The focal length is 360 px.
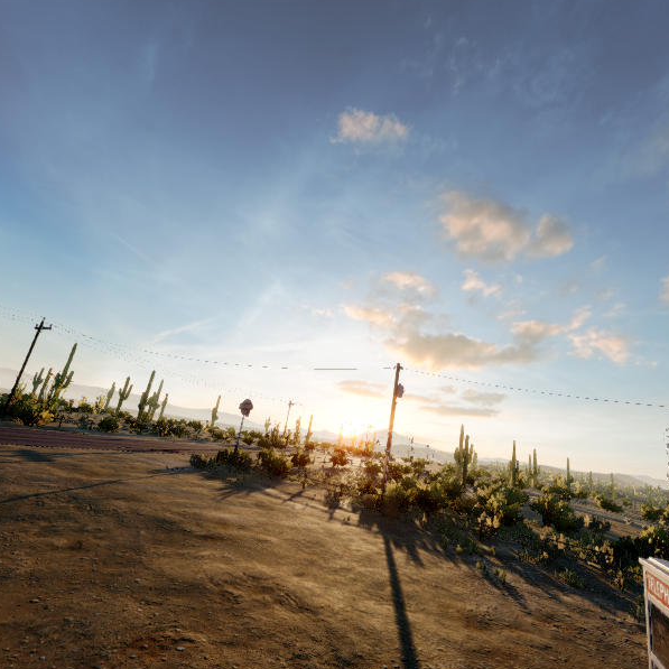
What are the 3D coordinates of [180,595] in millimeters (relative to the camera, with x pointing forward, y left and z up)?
(6460, 2834, -4873)

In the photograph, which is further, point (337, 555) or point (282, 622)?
point (337, 555)

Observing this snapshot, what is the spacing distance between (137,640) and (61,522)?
18.6ft

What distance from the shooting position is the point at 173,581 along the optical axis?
6.92 metres

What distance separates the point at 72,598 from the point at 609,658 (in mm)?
10297

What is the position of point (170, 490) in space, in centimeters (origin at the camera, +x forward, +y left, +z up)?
(1418, 657, -637)

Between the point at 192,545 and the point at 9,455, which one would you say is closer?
the point at 192,545

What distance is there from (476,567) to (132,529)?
35.1 ft

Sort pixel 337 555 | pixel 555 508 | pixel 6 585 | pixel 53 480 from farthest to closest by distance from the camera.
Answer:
pixel 555 508
pixel 53 480
pixel 337 555
pixel 6 585

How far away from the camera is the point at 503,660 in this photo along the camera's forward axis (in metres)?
6.28

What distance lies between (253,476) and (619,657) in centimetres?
1897

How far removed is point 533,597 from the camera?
9.85 m

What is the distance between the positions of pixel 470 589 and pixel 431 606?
2.22 m

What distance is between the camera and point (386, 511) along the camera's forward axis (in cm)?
1722

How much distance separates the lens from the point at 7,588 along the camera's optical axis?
576cm

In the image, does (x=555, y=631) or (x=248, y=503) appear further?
(x=248, y=503)

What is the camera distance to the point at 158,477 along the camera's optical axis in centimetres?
1612

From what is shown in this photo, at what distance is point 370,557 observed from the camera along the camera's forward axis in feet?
35.2

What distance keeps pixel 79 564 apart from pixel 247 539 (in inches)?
169

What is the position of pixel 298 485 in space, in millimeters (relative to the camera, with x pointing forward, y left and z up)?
(22351, 2268, -9749)

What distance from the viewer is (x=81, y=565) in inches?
274

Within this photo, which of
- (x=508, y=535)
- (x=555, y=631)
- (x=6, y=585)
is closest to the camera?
(x=6, y=585)

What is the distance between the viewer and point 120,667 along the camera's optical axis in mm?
4454
